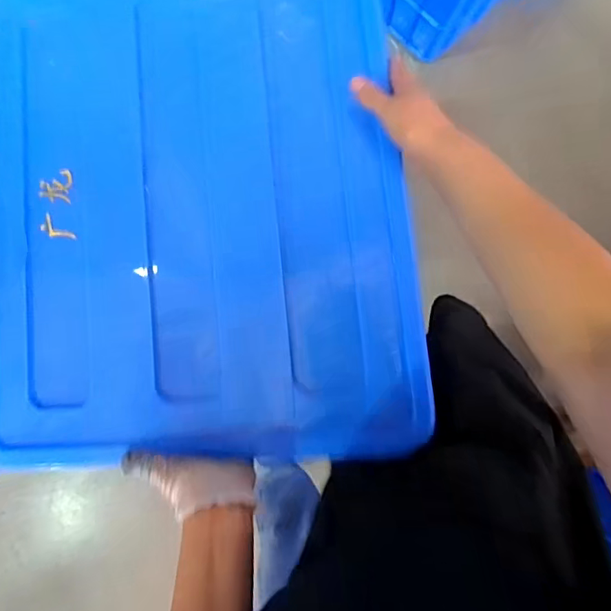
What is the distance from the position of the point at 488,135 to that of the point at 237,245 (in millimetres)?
1385

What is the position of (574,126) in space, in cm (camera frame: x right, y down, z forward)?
(84.9, -57.7, 156.8)

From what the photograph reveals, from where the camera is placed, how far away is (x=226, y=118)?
51.4 cm

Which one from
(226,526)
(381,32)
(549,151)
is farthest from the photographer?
(549,151)

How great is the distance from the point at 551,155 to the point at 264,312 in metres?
1.48

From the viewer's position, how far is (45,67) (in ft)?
1.72

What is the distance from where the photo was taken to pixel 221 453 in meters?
0.51

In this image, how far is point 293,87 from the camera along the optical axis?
0.51m

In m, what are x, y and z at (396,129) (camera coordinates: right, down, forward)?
(0.087, -0.171, 0.455)

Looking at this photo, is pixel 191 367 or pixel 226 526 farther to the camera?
pixel 191 367

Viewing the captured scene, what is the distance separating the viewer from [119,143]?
523mm

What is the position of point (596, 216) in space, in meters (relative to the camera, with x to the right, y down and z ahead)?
(0.930, -0.300, 1.644)

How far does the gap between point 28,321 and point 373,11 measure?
52.8 cm

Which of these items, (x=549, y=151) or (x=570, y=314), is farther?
(x=549, y=151)

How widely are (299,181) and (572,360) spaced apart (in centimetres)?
30.0

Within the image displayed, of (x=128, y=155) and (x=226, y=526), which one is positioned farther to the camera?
(x=128, y=155)

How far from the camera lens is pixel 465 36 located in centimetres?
125.2

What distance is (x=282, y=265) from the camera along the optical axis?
51.6 centimetres

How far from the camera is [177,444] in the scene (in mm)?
515

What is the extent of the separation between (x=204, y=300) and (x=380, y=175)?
0.758 feet

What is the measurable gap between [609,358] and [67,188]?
1.762ft

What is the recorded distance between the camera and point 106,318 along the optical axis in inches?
20.93

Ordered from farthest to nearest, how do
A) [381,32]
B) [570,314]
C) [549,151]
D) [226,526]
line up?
[549,151]
[381,32]
[226,526]
[570,314]
